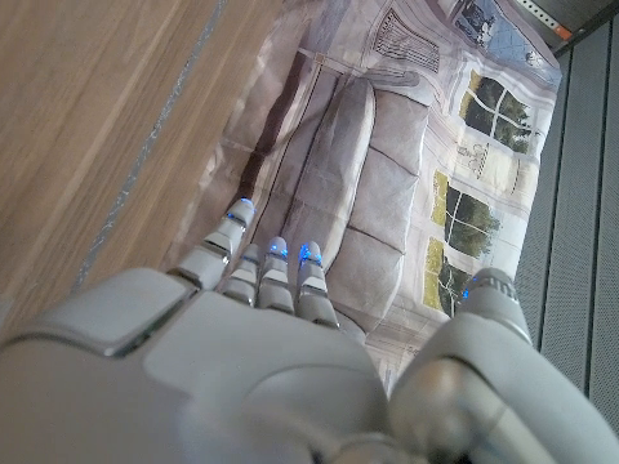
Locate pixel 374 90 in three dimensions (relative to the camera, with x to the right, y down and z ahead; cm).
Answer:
(15.5, -31.0, 69.9)

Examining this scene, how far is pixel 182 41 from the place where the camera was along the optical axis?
0.307 m

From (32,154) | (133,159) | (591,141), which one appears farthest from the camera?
(591,141)

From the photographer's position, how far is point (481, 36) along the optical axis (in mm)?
894

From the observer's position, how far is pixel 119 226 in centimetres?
32.0

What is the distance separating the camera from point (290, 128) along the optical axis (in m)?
0.637

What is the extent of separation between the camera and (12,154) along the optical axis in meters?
0.163

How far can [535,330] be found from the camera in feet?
4.474

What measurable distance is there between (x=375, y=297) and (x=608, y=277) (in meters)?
1.274

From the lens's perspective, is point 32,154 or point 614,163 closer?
point 32,154

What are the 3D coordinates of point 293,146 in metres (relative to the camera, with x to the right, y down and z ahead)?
(-0.034, -0.168, 0.619)

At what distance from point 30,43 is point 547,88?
120.9 cm

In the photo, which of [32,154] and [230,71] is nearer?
[32,154]

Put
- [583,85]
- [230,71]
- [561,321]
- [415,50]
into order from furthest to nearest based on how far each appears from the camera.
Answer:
[583,85], [561,321], [415,50], [230,71]

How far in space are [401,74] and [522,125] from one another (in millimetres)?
427

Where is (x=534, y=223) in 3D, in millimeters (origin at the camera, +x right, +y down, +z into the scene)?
(1233, -40, 1588)

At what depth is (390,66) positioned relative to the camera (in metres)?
0.742

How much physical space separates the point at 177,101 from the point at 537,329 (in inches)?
66.95

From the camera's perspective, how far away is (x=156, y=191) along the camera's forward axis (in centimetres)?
38.4

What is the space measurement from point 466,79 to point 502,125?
165 millimetres

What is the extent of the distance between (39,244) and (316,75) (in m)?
0.635

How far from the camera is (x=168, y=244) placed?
52.7 cm

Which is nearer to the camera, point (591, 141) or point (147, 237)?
point (147, 237)
